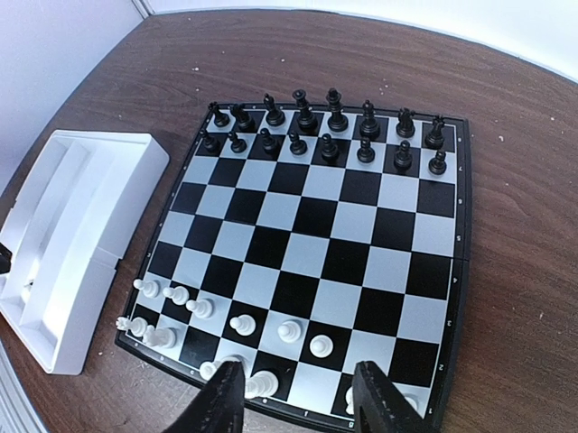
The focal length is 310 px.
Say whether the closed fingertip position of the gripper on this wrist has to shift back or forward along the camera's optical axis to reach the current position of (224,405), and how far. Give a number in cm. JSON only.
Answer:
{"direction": "back", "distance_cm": 2.2}

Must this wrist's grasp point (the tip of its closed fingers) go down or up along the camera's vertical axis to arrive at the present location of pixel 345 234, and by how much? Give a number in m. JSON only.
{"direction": "up", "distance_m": 0.039}

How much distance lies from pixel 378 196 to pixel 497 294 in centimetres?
12.6

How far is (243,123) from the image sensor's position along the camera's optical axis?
0.985 feet

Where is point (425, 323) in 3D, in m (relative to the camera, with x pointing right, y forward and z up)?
(0.092, 0.191, -0.076)

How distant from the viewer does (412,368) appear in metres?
0.18

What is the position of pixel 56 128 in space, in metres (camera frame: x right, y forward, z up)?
(-0.478, 0.474, 0.173)

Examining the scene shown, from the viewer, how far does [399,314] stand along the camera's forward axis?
0.20 m

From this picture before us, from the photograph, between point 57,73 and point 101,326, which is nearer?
point 101,326

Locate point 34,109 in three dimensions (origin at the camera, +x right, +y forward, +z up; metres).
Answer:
(-0.570, 0.480, 0.230)

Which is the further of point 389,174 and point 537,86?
point 537,86

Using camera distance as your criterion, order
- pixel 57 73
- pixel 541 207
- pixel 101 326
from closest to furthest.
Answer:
pixel 541 207 → pixel 101 326 → pixel 57 73

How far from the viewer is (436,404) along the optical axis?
0.539 ft

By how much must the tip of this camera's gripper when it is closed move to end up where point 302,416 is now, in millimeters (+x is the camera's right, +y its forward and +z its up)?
(4, 90, -86)

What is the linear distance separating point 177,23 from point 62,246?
0.49 m

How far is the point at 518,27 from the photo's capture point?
0.27 metres

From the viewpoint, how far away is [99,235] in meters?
0.26

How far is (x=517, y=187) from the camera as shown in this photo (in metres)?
0.23

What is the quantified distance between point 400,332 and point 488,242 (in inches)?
4.20

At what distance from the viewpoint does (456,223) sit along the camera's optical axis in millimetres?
215

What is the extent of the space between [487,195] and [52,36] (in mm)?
832

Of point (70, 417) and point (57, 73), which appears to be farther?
point (57, 73)

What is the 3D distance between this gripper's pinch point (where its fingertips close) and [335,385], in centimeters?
11.6

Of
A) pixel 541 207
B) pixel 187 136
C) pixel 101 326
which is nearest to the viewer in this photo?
pixel 541 207

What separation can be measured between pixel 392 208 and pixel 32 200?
0.52 metres

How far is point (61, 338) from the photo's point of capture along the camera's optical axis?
8.75 inches

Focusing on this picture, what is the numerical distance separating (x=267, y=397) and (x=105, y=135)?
349 mm
